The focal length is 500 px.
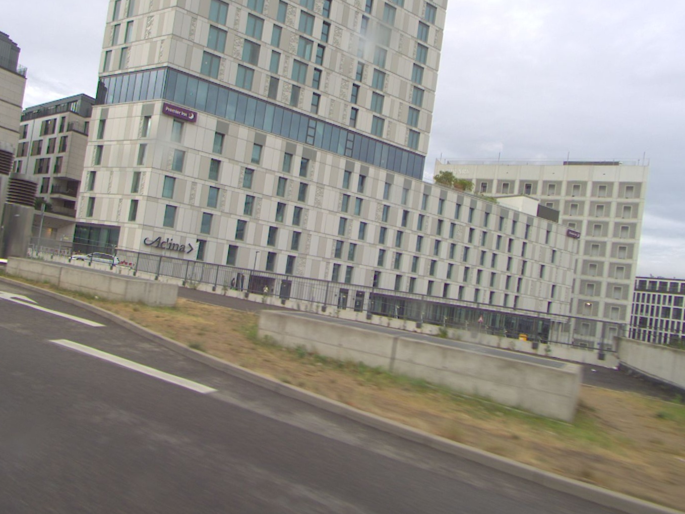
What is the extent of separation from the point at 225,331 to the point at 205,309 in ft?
15.0

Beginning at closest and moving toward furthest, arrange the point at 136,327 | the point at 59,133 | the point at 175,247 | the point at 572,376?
the point at 572,376, the point at 136,327, the point at 175,247, the point at 59,133

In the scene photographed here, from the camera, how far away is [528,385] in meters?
7.54

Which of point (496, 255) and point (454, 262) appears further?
point (496, 255)

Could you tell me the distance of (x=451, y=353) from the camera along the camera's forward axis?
26.6 ft

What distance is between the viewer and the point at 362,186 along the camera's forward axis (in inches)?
2591

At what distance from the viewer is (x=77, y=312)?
9722mm

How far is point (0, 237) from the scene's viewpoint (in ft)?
51.3

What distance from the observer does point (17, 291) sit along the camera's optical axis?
11654mm

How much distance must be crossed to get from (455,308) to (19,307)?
70.9 metres

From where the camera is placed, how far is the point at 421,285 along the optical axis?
7170cm

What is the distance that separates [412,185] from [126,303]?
6130 cm

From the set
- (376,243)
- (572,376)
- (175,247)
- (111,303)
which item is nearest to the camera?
(572,376)

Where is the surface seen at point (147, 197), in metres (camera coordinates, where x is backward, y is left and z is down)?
(-50.09, 20.07, -5.84)

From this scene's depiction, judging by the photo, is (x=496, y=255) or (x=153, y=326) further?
(x=496, y=255)

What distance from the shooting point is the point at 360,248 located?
65.4 metres

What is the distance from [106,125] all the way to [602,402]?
190ft

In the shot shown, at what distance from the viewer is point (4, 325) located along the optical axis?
7.41 metres

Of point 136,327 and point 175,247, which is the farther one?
point 175,247

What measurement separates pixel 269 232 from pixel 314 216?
6.49 metres

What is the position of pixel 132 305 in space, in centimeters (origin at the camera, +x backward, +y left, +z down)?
(-1167, 506, 112)

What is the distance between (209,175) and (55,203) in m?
34.1

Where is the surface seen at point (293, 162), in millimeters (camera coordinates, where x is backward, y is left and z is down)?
(-59501, 5888, -10894)
